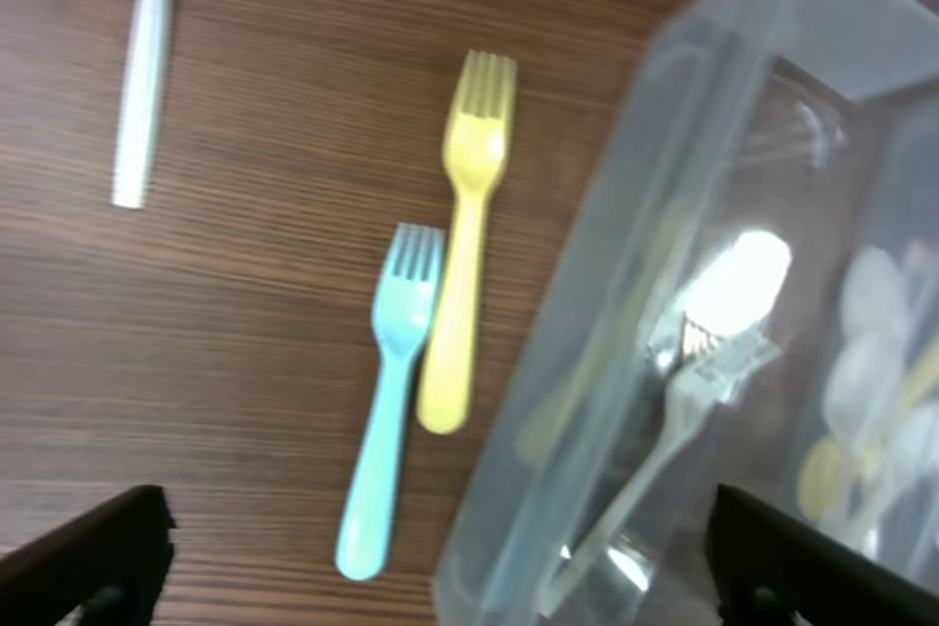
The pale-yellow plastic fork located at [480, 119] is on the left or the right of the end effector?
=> right
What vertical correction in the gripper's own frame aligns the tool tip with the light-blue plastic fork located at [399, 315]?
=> Down by 3.4 cm.
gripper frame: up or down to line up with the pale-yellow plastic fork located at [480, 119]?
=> Up.
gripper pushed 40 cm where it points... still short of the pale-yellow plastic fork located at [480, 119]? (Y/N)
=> N.
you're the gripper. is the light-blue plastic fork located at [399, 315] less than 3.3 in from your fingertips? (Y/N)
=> N.
